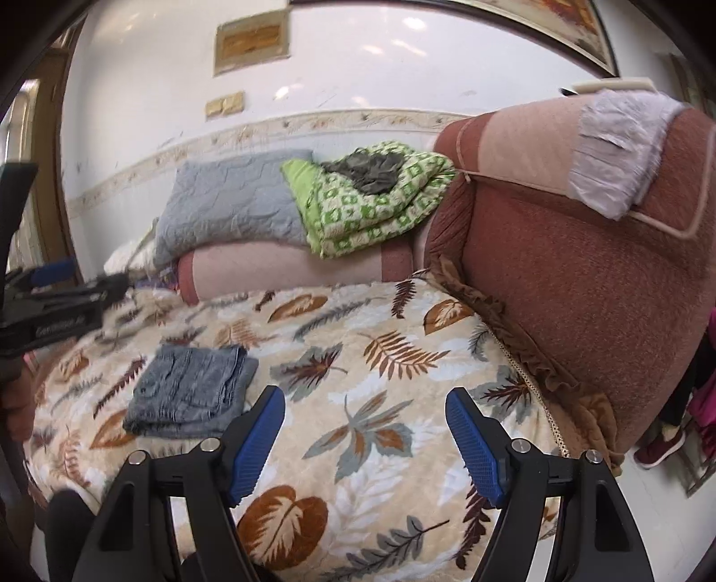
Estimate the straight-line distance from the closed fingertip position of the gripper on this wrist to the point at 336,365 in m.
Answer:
0.393

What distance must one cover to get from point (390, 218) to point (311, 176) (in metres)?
0.273

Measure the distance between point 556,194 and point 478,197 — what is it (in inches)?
15.76

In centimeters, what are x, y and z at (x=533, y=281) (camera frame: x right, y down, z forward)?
(36.4, -7.3, 50.1)

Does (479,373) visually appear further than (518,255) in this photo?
No

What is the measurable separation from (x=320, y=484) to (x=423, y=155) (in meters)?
0.814

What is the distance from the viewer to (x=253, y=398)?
1.463ft

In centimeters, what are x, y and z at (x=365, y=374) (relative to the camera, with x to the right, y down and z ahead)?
(0.4, 10.6, 49.1)

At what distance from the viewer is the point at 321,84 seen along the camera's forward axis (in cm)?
77.3

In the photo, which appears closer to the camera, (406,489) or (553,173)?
(406,489)

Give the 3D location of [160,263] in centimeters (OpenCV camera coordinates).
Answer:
(-72.0, -18.7, 77.1)

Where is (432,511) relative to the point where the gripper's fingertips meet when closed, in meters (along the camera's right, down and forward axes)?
(0.081, 0.197, 0.131)

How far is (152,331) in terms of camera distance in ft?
2.112

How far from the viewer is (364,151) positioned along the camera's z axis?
847 millimetres

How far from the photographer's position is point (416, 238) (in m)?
0.840

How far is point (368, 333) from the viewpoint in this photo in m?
0.595

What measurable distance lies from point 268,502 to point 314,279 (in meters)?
0.653

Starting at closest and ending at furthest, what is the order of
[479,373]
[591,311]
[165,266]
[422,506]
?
[422,506], [591,311], [479,373], [165,266]

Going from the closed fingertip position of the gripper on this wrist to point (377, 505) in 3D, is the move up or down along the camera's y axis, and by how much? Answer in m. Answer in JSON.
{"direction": "down", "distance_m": 0.193}

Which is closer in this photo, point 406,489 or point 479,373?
point 406,489

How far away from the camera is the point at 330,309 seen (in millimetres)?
709

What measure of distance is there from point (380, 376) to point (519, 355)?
11.09 inches

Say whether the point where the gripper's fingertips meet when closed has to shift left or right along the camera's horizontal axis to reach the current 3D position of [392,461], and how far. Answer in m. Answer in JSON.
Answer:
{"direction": "right", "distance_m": 0.037}

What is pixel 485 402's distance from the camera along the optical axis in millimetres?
398

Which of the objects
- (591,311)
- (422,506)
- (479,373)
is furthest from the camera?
(479,373)

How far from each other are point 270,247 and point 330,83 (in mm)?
705

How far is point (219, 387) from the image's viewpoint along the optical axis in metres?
0.425
